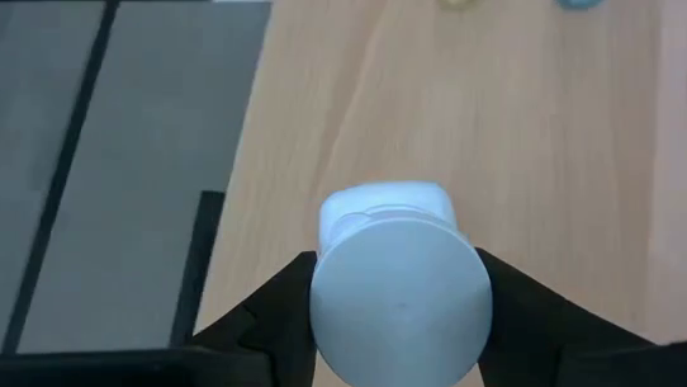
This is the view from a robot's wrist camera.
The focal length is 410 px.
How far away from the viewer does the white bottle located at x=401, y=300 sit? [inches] 3.2 in
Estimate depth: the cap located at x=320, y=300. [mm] 83 mm
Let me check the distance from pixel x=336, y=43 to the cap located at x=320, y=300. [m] 0.173 m
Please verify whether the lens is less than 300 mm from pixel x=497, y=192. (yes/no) Yes
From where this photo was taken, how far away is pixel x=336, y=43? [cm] 22.3 cm
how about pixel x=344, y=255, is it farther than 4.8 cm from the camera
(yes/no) Yes
